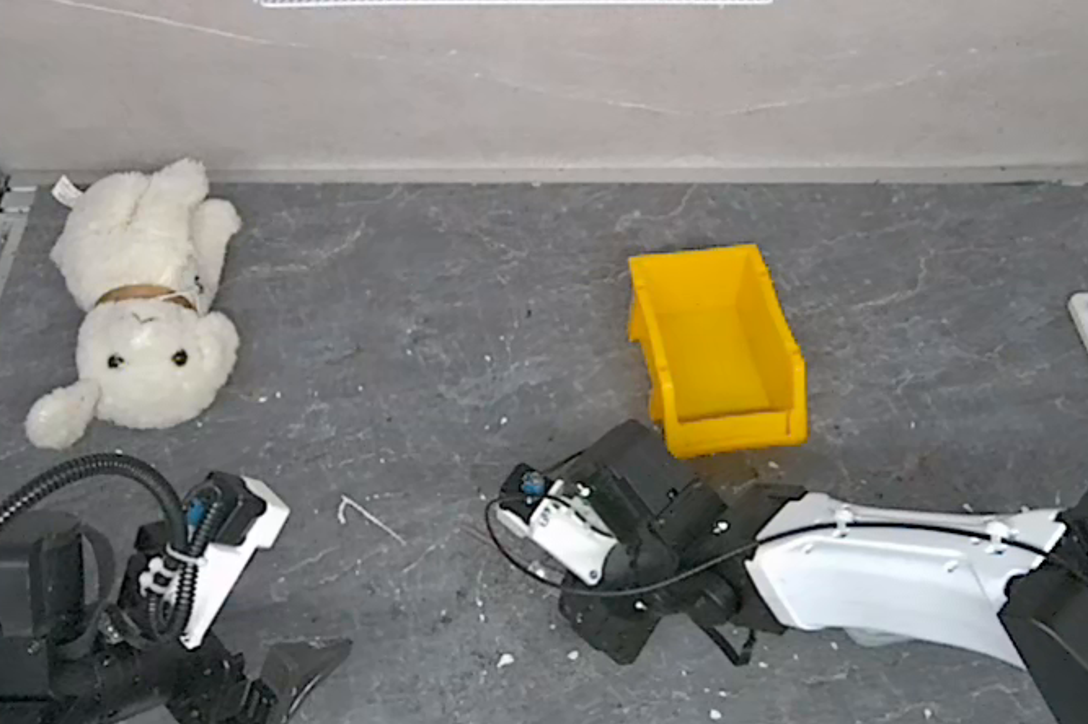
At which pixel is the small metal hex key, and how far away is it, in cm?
(372, 517), 98.8 cm
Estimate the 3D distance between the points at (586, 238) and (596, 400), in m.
0.195
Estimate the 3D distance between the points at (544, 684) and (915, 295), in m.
0.529
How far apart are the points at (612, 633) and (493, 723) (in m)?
0.125
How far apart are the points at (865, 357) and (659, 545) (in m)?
0.444
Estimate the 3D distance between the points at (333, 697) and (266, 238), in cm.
47.6
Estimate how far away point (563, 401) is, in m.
1.062
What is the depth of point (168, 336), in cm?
100.3
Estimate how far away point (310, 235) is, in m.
1.198
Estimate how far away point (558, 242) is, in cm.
118.5
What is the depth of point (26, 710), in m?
0.545
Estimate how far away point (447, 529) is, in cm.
98.0
